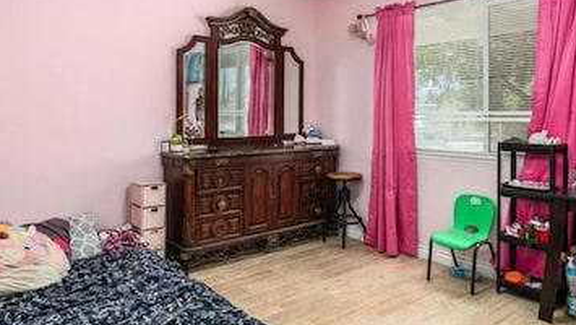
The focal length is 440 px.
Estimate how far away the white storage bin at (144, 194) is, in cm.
359.5
